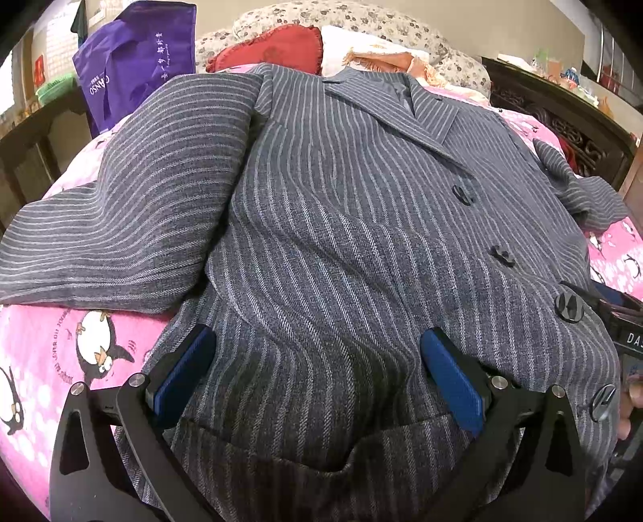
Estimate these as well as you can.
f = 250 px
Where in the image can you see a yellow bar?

This image doesn't seem to have a yellow bar in it.

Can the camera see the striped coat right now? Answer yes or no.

Yes

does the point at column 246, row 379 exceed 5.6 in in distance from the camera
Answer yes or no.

No

